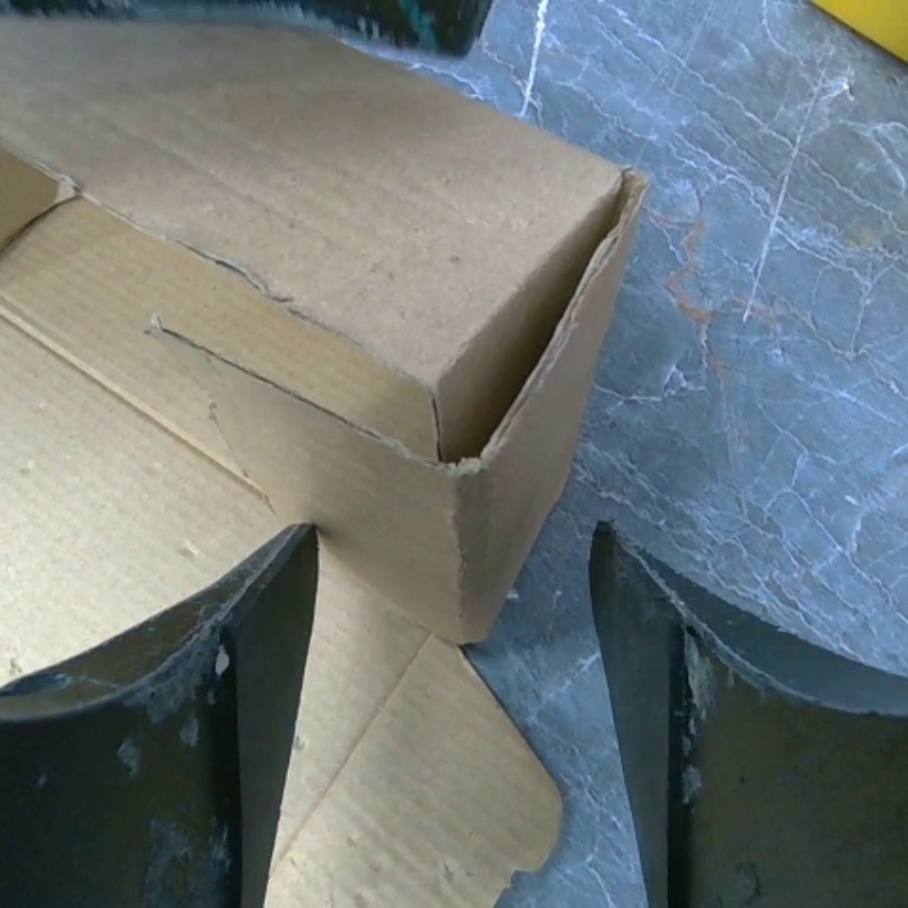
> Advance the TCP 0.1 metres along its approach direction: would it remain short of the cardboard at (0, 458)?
No
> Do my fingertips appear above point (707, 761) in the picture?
Yes
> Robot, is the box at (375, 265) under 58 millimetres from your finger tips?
No
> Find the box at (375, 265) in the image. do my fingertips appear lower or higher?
Lower
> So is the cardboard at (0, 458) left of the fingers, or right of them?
Left
